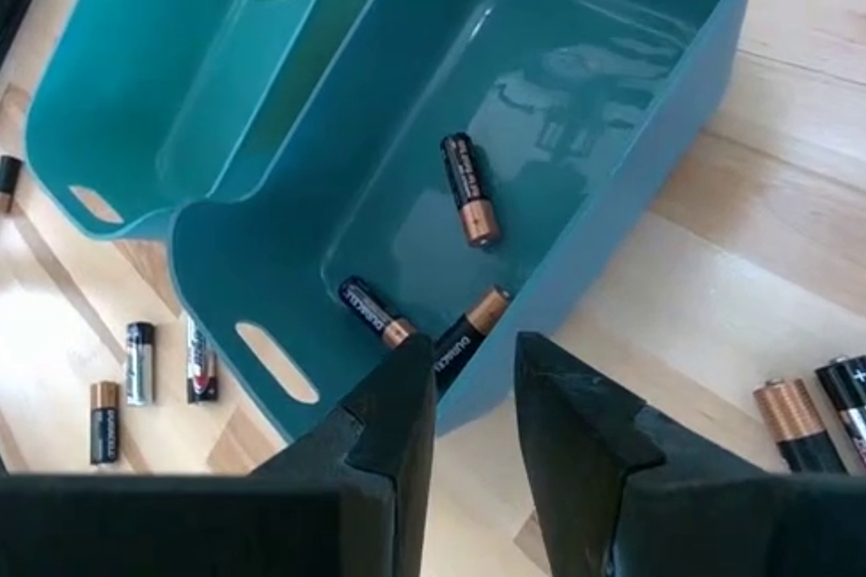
If this photo were rotated a quarter turn clockwise, which part would the Duracell battery seen at (808,451) end up in, top or bottom?
bottom

To wedge a folded napkin into the gap between the dark battery seen at (456,345) and the Duracell battery seen at (808,451), which side of the dark battery seen at (456,345) should it go against, from the camera's view: right or left?
right

